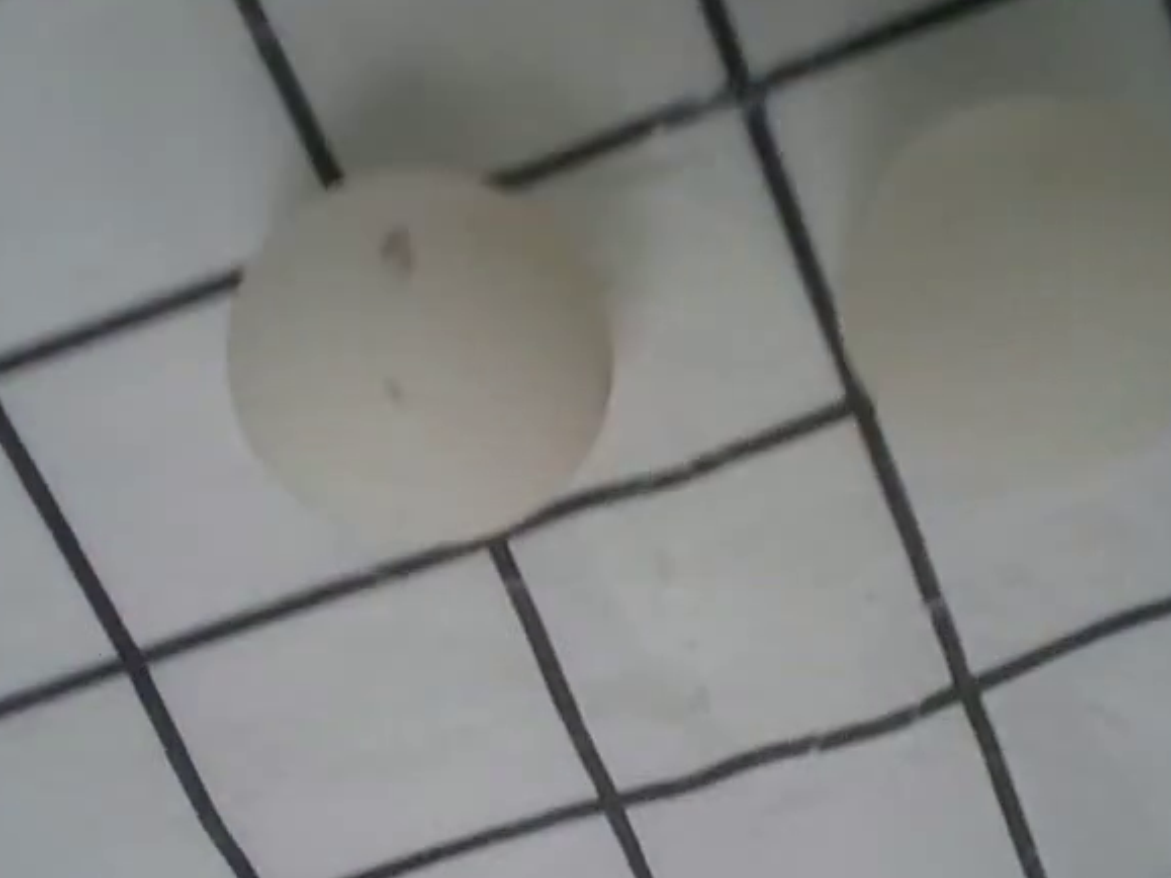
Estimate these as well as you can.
[INFO] distance from camera to the ball seen at (421,348) (inches): 8
